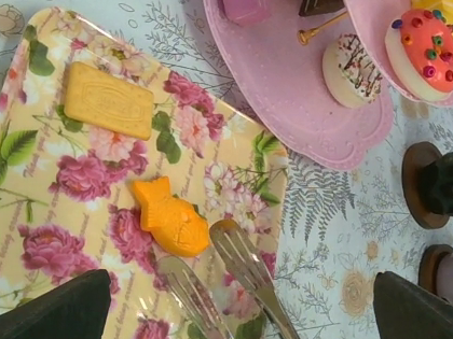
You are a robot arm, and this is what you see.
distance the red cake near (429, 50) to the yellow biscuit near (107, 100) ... 215 millimeters
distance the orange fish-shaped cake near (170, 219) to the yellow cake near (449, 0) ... 272 millimeters
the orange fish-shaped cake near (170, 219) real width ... 32 millimeters
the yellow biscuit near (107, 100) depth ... 283 millimeters
